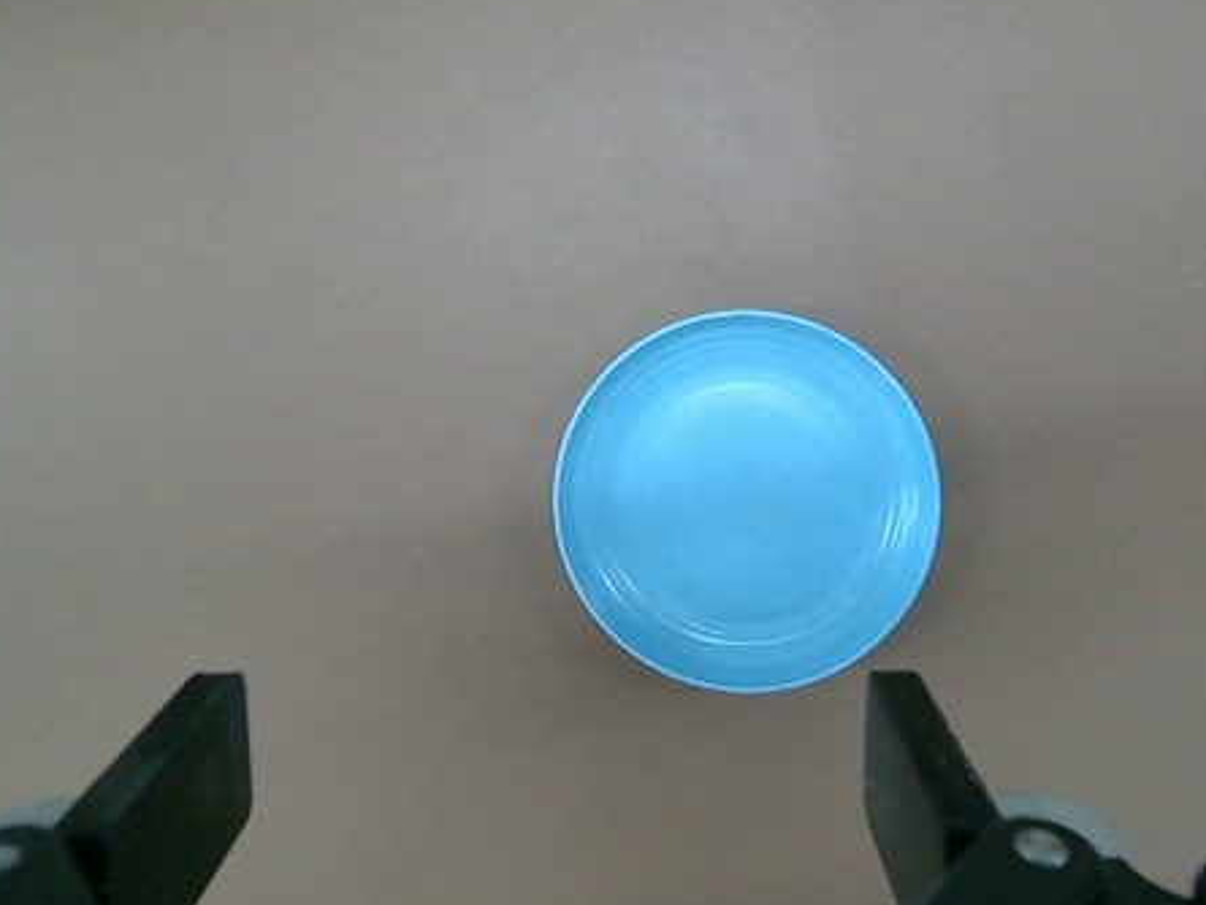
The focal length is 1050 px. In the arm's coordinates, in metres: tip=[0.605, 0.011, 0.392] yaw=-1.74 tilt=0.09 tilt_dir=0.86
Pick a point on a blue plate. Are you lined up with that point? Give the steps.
Blue plate: at (746, 502)
Where the gripper would land: (665, 385)
Offset right in the image ~ 0.041 m
Offset up in the image ~ -0.063 m
Image right, in the arm's axes = (cos(yaw), sin(yaw)) = (cos(-1.74), sin(-1.74)) = (-0.168, -0.986)
Image up, in the arm's axes = (-sin(yaw), cos(yaw)) = (0.986, -0.168)
Move = offset right * image right + offset up * image up = 0.041 * (-0.168, -0.986) + (-0.063) * (0.986, -0.168) = (-0.069, -0.030) m
Goal = tip + move = (0.605, 0.011) + (-0.069, -0.030) = (0.536, -0.019) m
Distance to move = sqrt((-0.069)**2 + (-0.030)**2) = 0.075 m
Lined up (within 0.02 m)? 0.075 >= 0.02, so no
